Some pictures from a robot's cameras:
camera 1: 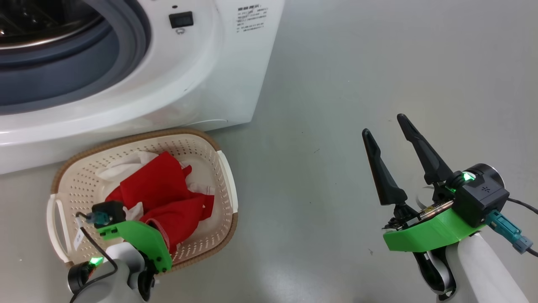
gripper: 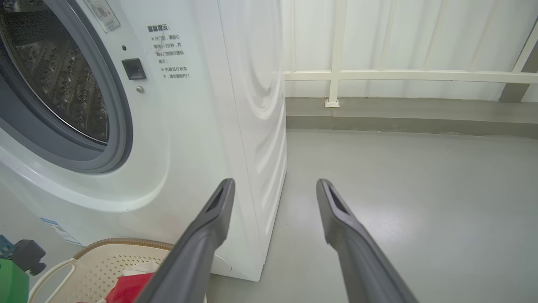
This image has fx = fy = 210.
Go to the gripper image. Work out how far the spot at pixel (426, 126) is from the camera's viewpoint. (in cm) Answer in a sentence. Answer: The estimated depth of the spot at pixel (426, 126) from the camera is 90.7cm.
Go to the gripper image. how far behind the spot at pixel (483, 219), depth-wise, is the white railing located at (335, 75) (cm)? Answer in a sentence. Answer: The camera's distance to the white railing located at (335, 75) is greater than its distance to the spot at pixel (483, 219) by 37.9cm.
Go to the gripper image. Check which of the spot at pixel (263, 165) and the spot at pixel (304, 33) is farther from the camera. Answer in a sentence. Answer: From the camera's viewpoint, the farther of the spot at pixel (263, 165) and the spot at pixel (304, 33) is the spot at pixel (304, 33).
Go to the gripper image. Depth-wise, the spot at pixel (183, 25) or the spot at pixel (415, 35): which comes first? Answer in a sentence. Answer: Of the spot at pixel (183, 25) and the spot at pixel (415, 35), the one in front from the camera's view is the spot at pixel (183, 25).
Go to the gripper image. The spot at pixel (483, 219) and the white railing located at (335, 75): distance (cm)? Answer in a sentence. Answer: The distance of the spot at pixel (483, 219) from the white railing located at (335, 75) is about 70.7cm.
